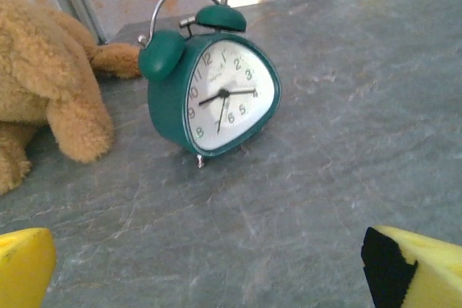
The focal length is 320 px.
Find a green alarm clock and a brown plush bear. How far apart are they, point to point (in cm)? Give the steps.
Green alarm clock: at (214, 92), depth ≈ 21.5 cm
Brown plush bear: at (22, 60), depth ≈ 21.8 cm
Offset across the image ≈ 13.5 cm
Depth offset = 21.8 - 21.5 = 0.3 cm
Straight-line distance = √(offset across the image² + depth offset²) = √(13.5² + 0.3²) = 13.5 cm
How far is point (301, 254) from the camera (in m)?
0.167
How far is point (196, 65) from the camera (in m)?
0.190
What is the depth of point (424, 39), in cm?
29.2
